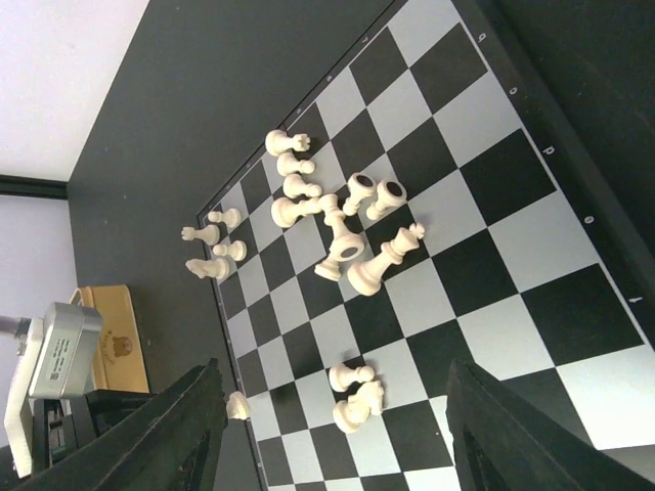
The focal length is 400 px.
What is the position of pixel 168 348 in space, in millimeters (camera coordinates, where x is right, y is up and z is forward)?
(-173, -113, 444)

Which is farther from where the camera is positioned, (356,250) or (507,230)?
(356,250)

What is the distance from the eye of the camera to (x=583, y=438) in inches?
5.92

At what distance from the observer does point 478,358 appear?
0.18m

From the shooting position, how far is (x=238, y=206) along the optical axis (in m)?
0.32

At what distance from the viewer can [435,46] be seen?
0.20 m

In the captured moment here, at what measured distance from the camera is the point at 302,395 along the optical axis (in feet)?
0.86

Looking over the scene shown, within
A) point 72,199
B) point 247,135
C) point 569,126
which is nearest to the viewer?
point 569,126

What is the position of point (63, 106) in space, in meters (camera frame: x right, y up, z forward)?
(-0.435, 0.235, 0.665)

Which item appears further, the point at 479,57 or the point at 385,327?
the point at 385,327

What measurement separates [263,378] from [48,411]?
5.18 inches

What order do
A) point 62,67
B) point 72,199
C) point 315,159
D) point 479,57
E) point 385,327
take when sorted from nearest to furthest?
point 479,57
point 385,327
point 315,159
point 62,67
point 72,199

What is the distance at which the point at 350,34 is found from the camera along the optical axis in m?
0.26

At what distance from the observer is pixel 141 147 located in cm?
50.6

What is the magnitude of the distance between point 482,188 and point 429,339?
0.08 meters

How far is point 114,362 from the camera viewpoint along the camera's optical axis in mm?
471

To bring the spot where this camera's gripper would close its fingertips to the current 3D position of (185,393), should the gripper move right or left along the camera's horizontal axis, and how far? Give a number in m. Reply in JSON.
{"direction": "left", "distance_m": 0.029}

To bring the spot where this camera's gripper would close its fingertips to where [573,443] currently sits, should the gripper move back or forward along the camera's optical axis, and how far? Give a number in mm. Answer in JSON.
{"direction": "back", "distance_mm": 38}

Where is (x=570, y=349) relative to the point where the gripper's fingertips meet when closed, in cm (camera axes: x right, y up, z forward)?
(9.3, -0.7, 5.9)

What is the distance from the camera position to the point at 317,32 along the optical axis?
27.9 centimetres

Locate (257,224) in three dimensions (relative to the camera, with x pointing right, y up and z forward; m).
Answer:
(-0.049, 0.017, 0.299)

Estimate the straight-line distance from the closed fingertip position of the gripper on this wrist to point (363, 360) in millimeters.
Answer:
136

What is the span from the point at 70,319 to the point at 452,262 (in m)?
0.19

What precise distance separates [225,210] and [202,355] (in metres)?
0.15

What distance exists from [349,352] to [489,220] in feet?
0.36

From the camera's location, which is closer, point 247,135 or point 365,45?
point 365,45

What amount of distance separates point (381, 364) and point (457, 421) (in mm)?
133
